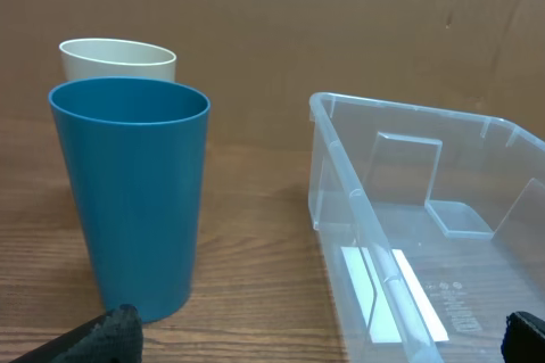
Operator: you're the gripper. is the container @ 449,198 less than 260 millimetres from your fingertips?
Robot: no
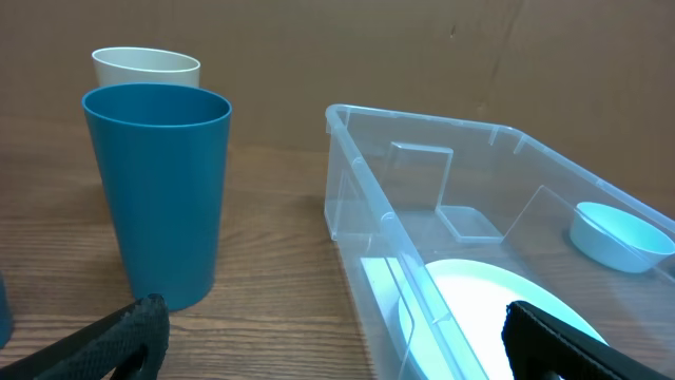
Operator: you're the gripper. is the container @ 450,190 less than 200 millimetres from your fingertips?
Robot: no
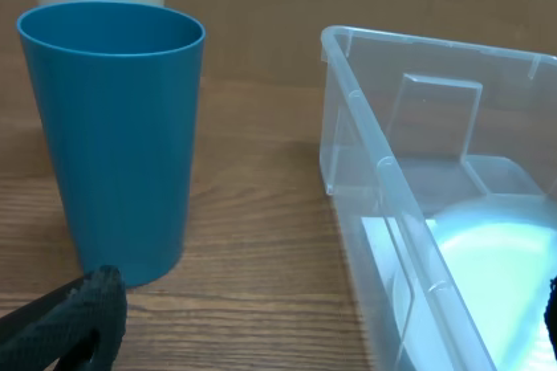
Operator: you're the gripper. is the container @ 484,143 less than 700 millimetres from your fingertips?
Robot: yes
